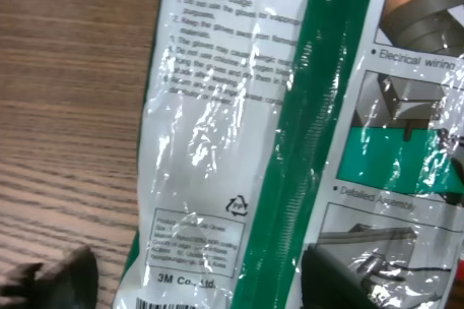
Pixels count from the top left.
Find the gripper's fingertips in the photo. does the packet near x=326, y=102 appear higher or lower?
Higher

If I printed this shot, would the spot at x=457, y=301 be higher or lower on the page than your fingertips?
Lower

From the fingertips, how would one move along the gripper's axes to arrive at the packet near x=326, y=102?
Right: 4.4 cm, up: 3.6 cm, forward: 3.9 cm

